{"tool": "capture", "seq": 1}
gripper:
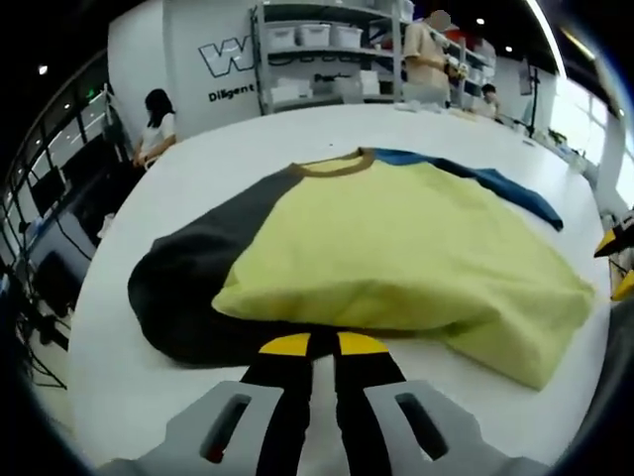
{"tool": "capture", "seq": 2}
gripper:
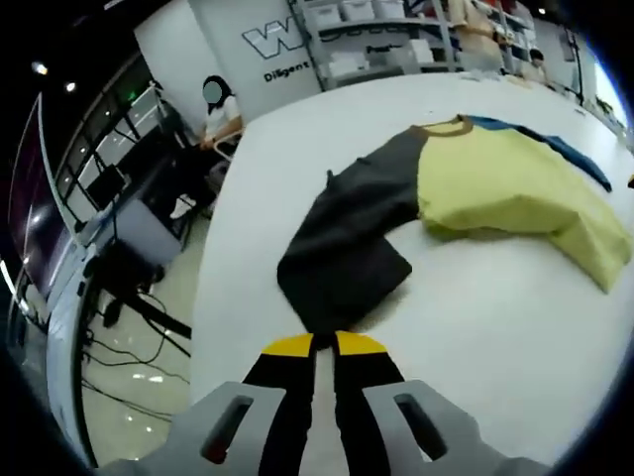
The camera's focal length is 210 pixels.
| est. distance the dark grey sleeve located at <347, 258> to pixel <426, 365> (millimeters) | 113 |
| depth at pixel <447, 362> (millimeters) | 108 |
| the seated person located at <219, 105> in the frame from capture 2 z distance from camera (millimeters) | 1380 |
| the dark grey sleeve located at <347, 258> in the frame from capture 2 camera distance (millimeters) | 186 |
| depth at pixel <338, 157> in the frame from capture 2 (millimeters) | 323 |
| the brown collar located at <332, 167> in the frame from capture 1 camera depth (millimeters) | 295 |
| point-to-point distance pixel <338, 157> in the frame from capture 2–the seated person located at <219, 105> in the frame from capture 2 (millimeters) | 1705 |
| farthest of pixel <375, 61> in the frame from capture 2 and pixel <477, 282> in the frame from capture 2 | pixel <375, 61> in the frame from capture 2 |
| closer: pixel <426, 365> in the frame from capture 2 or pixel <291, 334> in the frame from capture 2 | pixel <426, 365> in the frame from capture 2 |
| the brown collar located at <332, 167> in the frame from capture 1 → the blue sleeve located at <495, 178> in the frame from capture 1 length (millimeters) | 273 |
